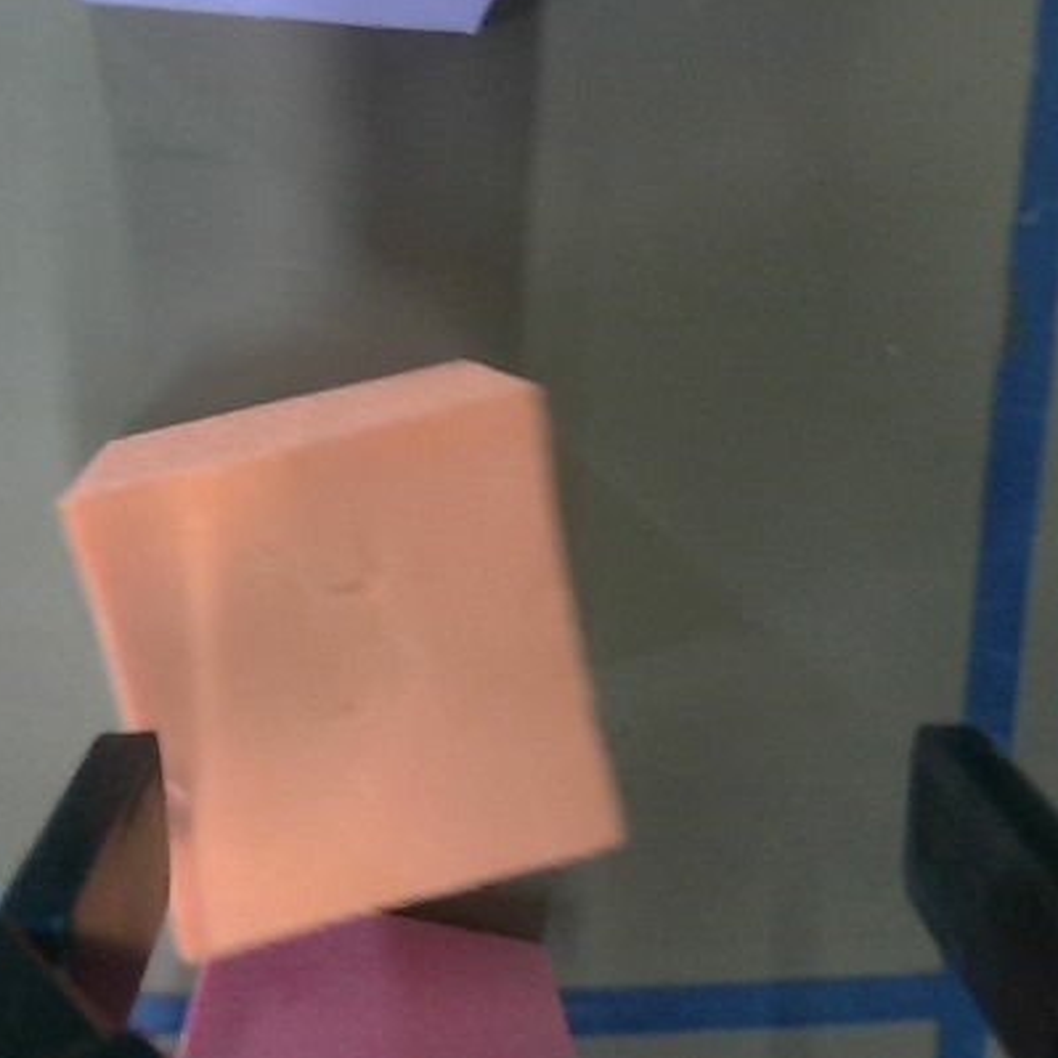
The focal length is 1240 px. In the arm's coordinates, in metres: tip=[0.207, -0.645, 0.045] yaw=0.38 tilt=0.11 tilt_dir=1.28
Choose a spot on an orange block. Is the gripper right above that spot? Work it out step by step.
Orange block: at (327, 587)
Where the gripper would land: (535, 757)
Gap right in the image: about -0.026 m
Gap up in the image: about 0.024 m
Image right, in the arm's axes = (cos(yaw), sin(yaw)) = (cos(0.38), sin(0.38)) = (0.929, 0.371)
Image up, in the arm's axes = (-sin(yaw), cos(yaw)) = (-0.371, 0.929)
Move = gap right * image right + gap up * image up = -0.026 * (0.929, 0.371) + 0.024 * (-0.371, 0.929) = (-0.033, 0.013) m
New position = tip + move = (0.207, -0.645) + (-0.033, 0.013) = (0.174, -0.632) m
Length of the move = sqrt((-0.033)^2 + 0.013^2) = 0.035 m
Lined up (within 0.02 m)? 0.035 >= 0.02, so no
